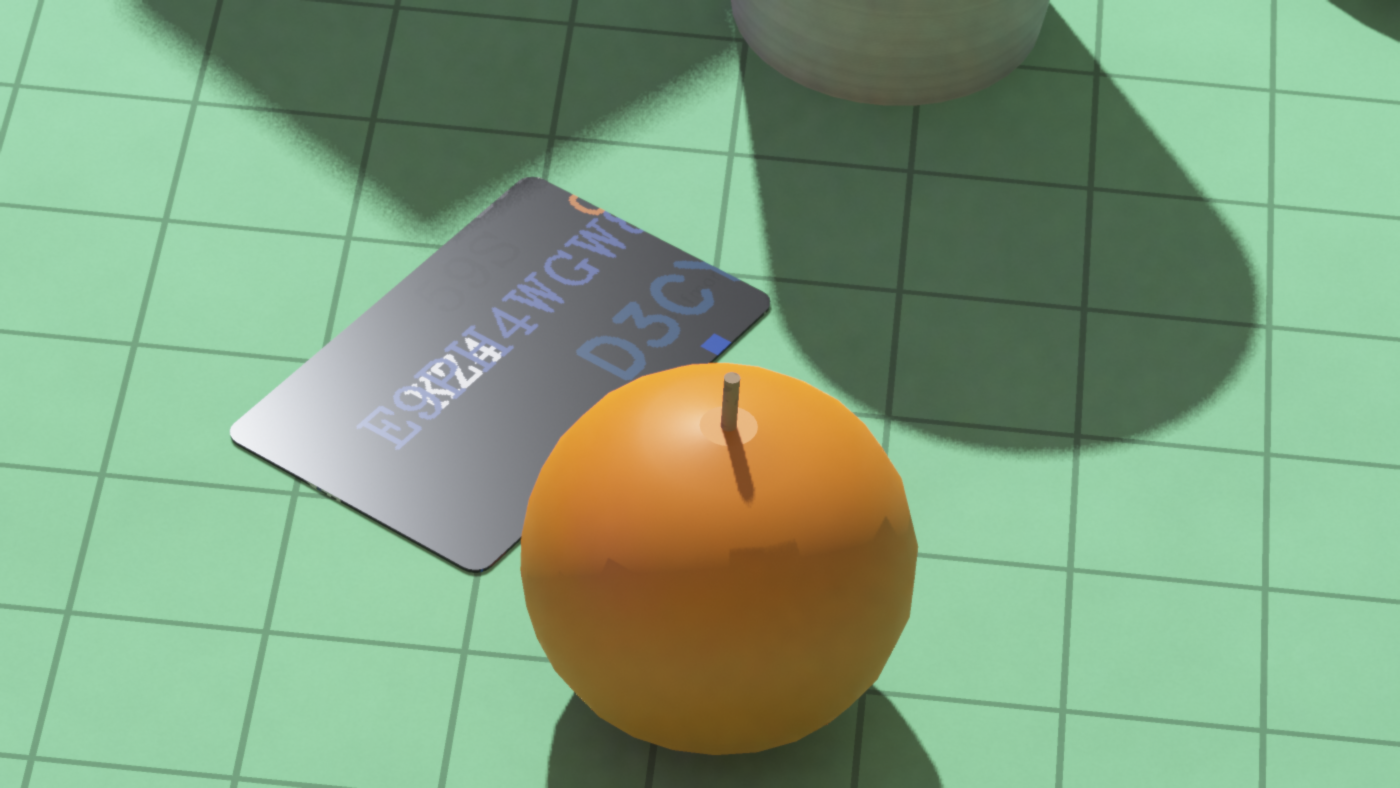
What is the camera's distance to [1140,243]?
930 millimetres

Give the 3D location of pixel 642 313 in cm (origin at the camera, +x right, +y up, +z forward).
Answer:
(-1.0, 1.4, 90.9)

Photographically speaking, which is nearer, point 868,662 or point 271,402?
point 868,662

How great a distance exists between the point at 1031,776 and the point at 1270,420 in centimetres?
9.6

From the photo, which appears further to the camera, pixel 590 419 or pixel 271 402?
pixel 271 402

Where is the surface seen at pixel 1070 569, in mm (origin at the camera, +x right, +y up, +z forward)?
(61, -29, 870)

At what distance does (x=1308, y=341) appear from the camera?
0.914 metres

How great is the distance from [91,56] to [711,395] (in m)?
0.190

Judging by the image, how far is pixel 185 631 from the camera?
850 millimetres

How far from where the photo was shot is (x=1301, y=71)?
96.8cm

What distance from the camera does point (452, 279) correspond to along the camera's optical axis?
91.3cm

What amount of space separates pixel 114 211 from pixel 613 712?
0.162 m

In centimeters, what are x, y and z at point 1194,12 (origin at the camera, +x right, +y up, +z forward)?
(9.2, 7.1, 97.9)

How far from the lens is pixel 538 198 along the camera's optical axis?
93.0cm

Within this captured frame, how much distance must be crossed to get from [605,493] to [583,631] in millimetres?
22

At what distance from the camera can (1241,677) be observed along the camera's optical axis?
33.62 inches

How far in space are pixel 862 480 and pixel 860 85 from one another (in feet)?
0.516

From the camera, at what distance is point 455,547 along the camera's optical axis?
2.839ft

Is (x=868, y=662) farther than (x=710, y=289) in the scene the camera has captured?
No

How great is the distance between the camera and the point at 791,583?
79.8 cm
